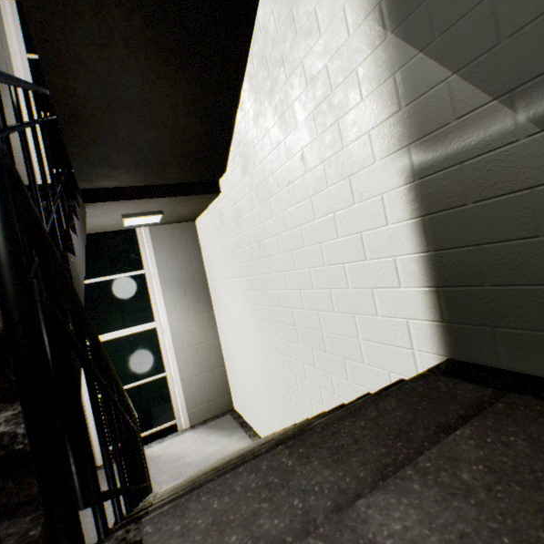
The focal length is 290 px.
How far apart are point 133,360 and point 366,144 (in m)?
4.66

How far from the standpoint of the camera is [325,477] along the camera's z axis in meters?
0.80

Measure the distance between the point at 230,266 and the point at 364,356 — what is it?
7.74 feet

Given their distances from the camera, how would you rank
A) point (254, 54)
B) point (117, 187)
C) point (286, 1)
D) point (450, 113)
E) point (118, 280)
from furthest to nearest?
point (118, 280) > point (117, 187) > point (254, 54) > point (286, 1) > point (450, 113)

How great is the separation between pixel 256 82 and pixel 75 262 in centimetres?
197

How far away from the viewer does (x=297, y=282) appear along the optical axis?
245 cm

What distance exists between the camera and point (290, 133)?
2.13 metres

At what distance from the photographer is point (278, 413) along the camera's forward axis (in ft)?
11.1

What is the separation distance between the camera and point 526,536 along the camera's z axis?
1.85 ft

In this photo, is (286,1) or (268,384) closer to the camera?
(286,1)

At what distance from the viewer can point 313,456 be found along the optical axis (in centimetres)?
90

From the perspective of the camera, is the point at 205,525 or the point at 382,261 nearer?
the point at 205,525

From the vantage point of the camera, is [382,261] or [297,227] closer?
[382,261]

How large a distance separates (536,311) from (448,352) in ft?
1.37

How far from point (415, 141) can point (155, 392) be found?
5.03m

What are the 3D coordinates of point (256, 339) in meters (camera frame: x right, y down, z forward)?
(-0.19, 0.82, 3.56)

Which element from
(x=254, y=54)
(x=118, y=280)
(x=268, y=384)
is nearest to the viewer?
(x=254, y=54)

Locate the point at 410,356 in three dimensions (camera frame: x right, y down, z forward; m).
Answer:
(0.74, 0.45, 1.58)

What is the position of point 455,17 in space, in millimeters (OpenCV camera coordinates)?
(682, -948, 1081)

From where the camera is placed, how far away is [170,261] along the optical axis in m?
4.86

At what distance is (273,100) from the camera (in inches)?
87.9

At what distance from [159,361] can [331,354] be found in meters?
3.62

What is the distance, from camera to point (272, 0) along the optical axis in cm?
200
